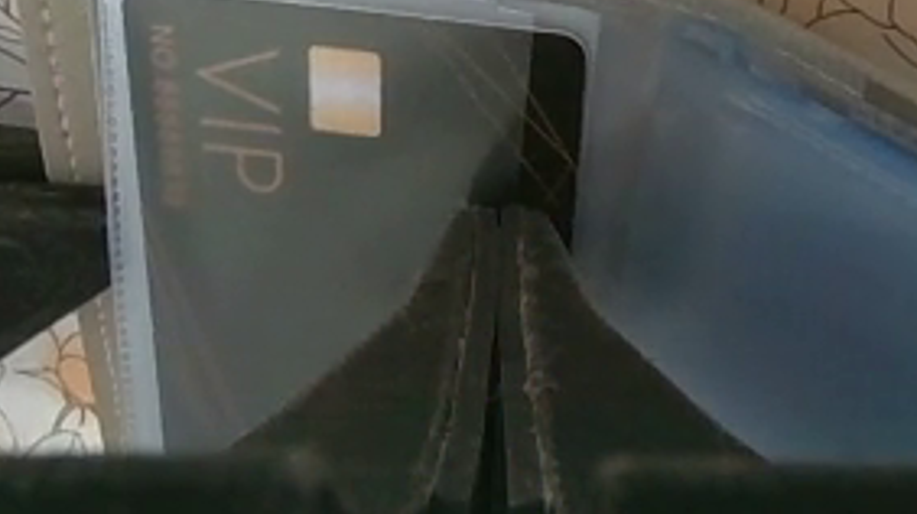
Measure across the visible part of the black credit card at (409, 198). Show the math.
Real size ≈ 5.4 cm
Edge pixels: (142, 221), (573, 184)
Size in the image = sqrt((573 - 142)^2 + (221 - 184)^2) = 433 px
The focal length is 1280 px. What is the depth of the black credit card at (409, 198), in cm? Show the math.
Distance = focal length * real size / size in the image = 1280 * 5.4 / 433 = 16.0 cm
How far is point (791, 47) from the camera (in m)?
0.13
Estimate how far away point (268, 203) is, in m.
0.16
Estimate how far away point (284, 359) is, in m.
0.17
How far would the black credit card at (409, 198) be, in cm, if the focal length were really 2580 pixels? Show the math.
Distance = focal length * real size / size in the image = 2580 * 5.4 / 433 = 32.2 cm
